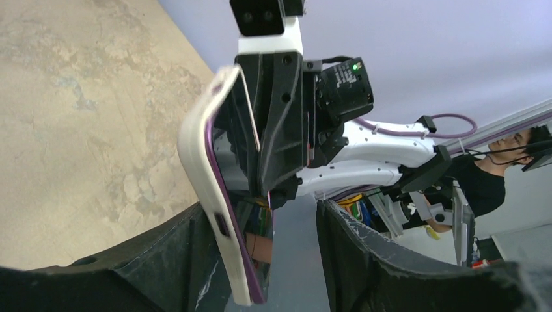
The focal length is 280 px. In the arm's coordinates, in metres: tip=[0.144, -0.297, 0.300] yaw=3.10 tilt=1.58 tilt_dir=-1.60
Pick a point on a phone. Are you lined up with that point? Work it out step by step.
Phone: at (209, 168)
Going straight down, the gripper lands at: (51, 306)
Gap right in the picture ≈ -0.045 m (measured parallel to the ground, though from here the point appears right of the landing spot)
Gap up in the picture ≈ -0.010 m (measured parallel to the ground, though from here the point appears above the landing spot)
Picture right, in the arm's axes = (cos(yaw), sin(yaw)) = (cos(3.10), sin(3.10)) = (-0.999, 0.042)
Picture up, in the arm's axes = (-sin(yaw), cos(yaw)) = (-0.042, -0.999)
Move = gap right * picture right + gap up * picture up = -0.045 * (-0.999, 0.042) + (-0.010) * (-0.042, -0.999) = (0.045, 0.008) m
Target = tip + move = (0.144, -0.297) + (0.045, 0.008) = (0.189, -0.289) m
Length of the move = sqrt(0.045^2 + 0.008^2) = 0.046 m
Lined up (within 0.02 m)? 0.046 >= 0.02, so no
